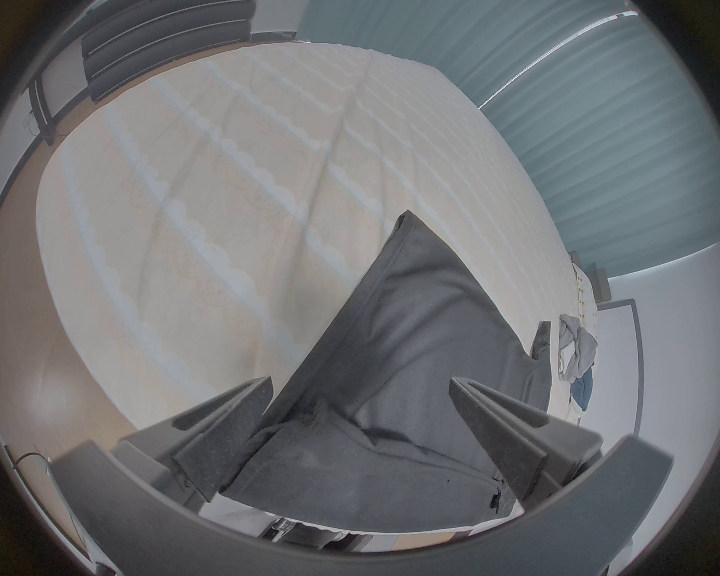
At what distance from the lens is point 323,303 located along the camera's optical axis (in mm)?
157

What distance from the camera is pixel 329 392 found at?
137 millimetres

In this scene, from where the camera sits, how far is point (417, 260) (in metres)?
0.195

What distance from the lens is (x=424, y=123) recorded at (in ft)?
1.008

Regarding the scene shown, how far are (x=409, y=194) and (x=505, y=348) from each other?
27.7 centimetres

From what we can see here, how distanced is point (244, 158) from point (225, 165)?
2.0cm

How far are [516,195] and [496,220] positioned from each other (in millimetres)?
289

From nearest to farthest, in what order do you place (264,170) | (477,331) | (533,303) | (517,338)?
(264,170), (477,331), (517,338), (533,303)

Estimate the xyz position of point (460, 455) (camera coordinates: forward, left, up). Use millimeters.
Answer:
(185, -133, -218)

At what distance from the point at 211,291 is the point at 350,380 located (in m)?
0.125

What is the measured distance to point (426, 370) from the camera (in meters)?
0.181

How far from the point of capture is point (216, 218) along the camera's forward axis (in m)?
0.129

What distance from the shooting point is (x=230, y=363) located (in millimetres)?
117

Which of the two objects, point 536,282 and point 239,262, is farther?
point 536,282

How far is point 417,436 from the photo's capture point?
163 mm

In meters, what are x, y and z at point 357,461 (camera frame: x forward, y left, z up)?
(0.134, 0.001, -0.150)

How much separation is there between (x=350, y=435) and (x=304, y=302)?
0.384 feet

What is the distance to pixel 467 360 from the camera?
8.41 inches

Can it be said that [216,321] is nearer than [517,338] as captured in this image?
Yes

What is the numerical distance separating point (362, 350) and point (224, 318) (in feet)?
0.356

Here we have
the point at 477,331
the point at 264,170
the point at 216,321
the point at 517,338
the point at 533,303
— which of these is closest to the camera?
the point at 216,321

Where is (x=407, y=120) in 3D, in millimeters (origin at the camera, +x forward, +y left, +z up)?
(280, -88, 305)

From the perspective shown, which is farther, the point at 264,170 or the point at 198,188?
the point at 264,170
